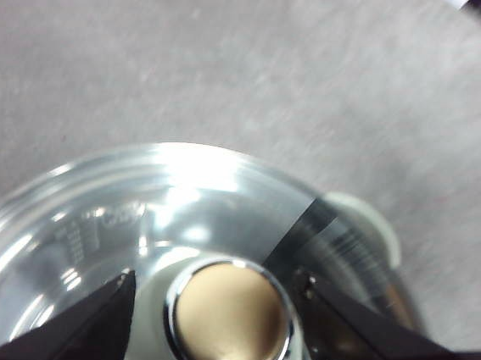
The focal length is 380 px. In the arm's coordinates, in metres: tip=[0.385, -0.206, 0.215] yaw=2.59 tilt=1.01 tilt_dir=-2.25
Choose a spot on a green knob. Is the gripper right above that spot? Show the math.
Green knob: pixel (230, 318)
Going straight down, the gripper lands at: (212, 289)
Gap right in the picture: about 0.006 m
Gap up in the picture: about -0.010 m
Picture right, in the arm's axes = (cos(yaw), sin(yaw)) = (cos(2.59), sin(2.59)) = (-0.852, 0.524)
Picture up, in the arm's axes = (-sin(yaw), cos(yaw)) = (-0.524, -0.852)
Move = gap right * picture right + gap up * picture up = 0.006 * (-0.852, 0.524) + (-0.010) * (-0.524, -0.852) = (0.000, 0.012) m
New position = tip + move = (0.385, -0.206) + (0.000, 0.012) = (0.385, -0.194) m
Length of the move = sqrt(0.000^2 + 0.012^2) = 0.012 m
Lined up (within 0.02 m)? 0.012 < 0.02, so yes
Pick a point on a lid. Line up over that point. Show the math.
Lid: pixel (107, 221)
Going straight down, the gripper lands at: (212, 289)
Gap right in the picture: about -0.049 m
Gap up in the picture: about 0.068 m
Picture right, in the arm's axes = (cos(yaw), sin(yaw)) = (cos(2.59), sin(2.59)) = (-0.852, 0.524)
Picture up, in the arm's axes = (-sin(yaw), cos(yaw)) = (-0.524, -0.852)
Move = gap right * picture right + gap up * picture up = -0.049 * (-0.852, 0.524) + 0.068 * (-0.524, -0.852) = (0.006, -0.084) m
New position = tip + move = (0.385, -0.206) + (0.006, -0.084) = (0.391, -0.290) m
Length of the move = sqrt(0.006^2 + (-0.084)^2) = 0.084 m
Lined up already (within 0.02 m)? 0.084 >= 0.02, so no
